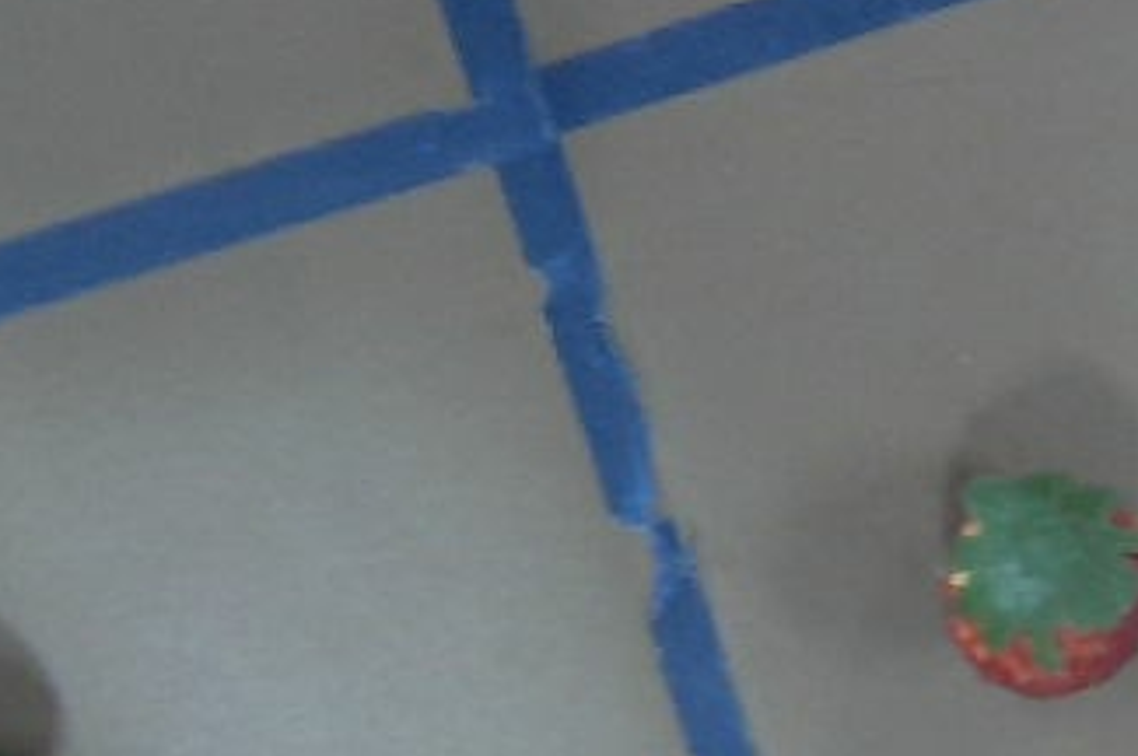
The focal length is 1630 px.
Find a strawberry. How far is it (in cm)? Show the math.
Position in the image: (1052, 589)
Edges: (1027, 694), (1076, 483)
Apparent size = √((1076 - 1027)² + (694 - 483)²) = 217 px
Physical size ≈ 3.0 cm
Depth = focal length · physical size / apparent size = 1630 · 3.0 / 217 = 22.5 cm
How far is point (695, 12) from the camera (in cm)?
22.4
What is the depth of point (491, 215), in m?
0.225
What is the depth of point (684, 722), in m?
0.245
